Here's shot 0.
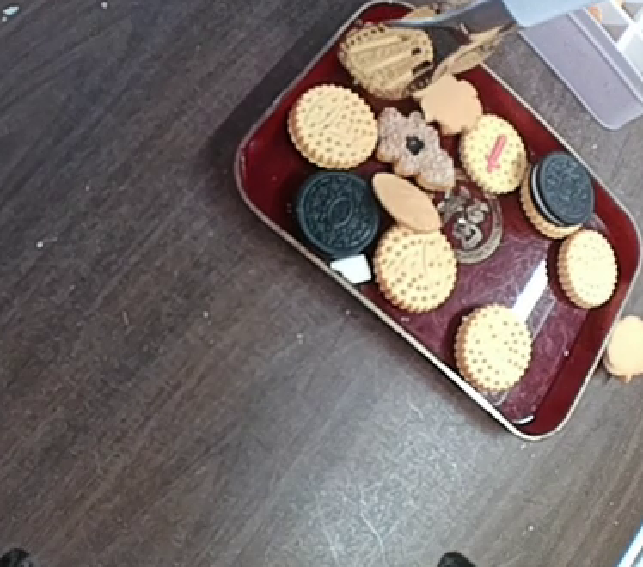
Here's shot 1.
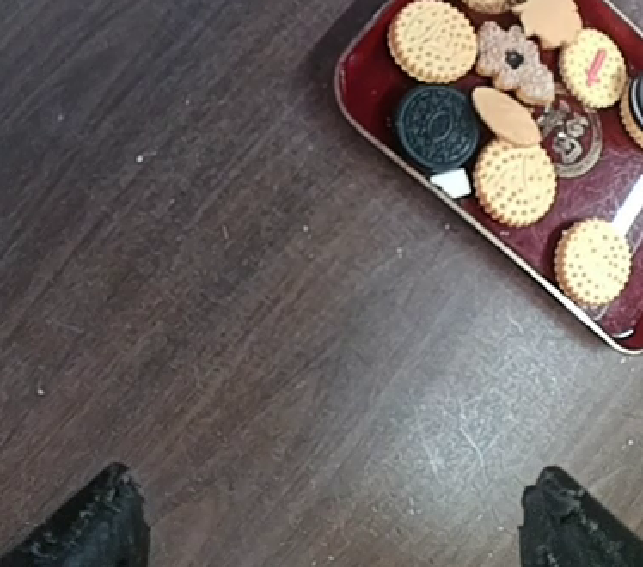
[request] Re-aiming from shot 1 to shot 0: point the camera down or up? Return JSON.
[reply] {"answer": "up"}
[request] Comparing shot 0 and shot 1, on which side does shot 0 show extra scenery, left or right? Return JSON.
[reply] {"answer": "right"}
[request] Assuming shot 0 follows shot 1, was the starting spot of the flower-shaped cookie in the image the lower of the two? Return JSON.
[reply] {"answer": "no"}
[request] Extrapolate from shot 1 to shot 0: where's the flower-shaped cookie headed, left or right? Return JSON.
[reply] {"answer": "left"}
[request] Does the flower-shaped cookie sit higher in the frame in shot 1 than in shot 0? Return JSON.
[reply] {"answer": "yes"}
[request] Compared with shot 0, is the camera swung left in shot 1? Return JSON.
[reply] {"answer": "yes"}
